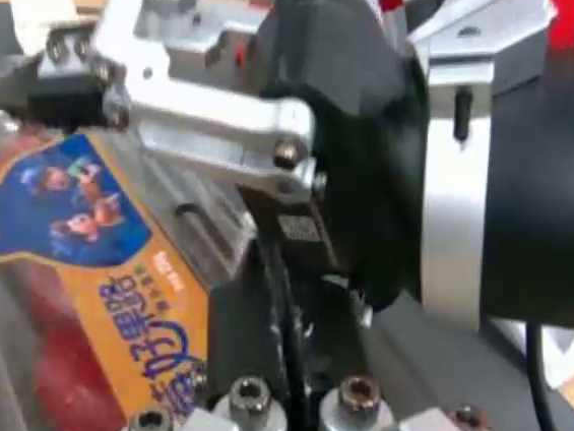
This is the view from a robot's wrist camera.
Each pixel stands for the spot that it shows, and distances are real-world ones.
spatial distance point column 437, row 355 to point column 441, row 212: 5.5in
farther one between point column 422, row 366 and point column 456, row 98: point column 422, row 366
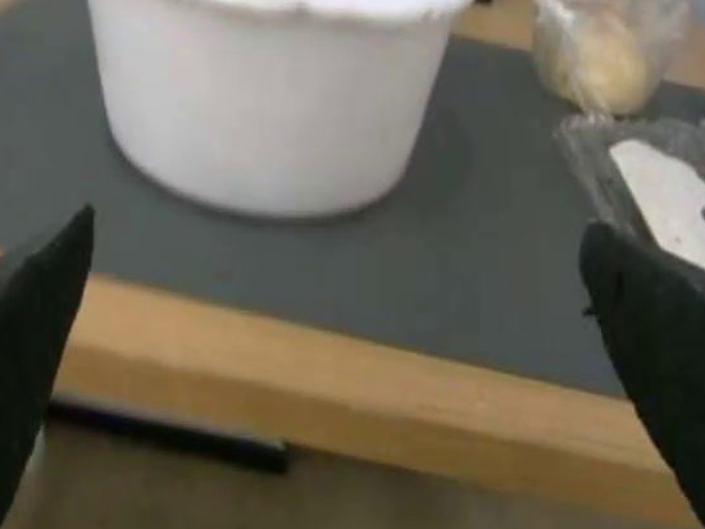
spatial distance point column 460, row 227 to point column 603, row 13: 9.3in
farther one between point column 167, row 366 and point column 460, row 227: point column 460, row 227
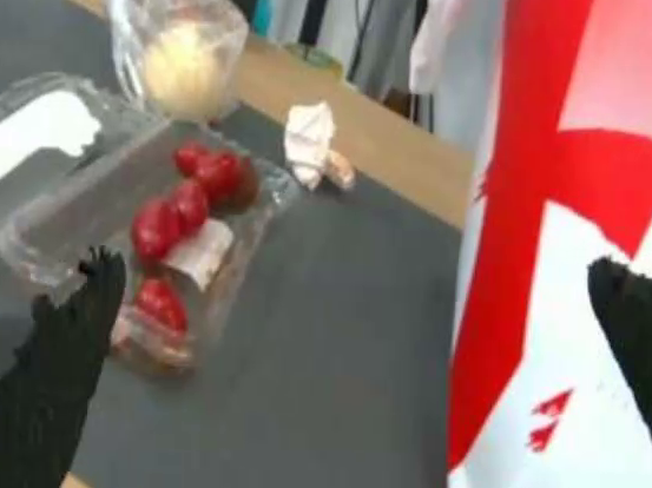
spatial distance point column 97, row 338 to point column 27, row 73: 15.5in
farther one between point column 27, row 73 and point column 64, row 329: point column 27, row 73
